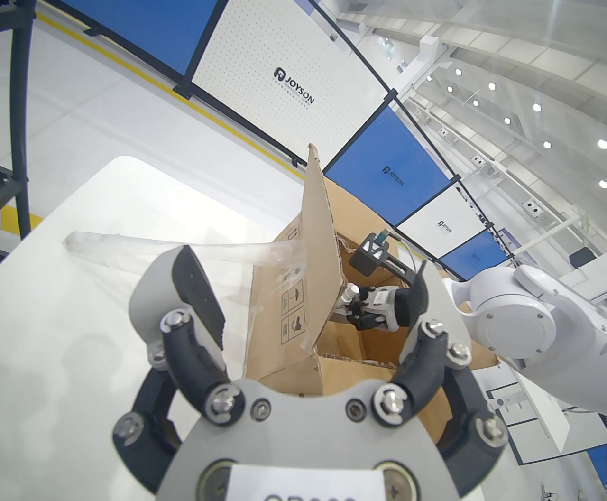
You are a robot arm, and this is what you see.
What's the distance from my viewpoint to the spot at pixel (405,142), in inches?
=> ~94.4 inches
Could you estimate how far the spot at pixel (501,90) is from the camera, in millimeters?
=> ~4947 millimeters
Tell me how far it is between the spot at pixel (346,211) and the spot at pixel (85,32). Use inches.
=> ~102.6 inches
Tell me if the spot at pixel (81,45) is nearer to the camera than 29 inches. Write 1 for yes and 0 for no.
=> 0
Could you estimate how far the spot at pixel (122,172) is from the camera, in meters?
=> ~0.391 meters
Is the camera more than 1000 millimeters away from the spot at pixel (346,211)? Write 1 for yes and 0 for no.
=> 0
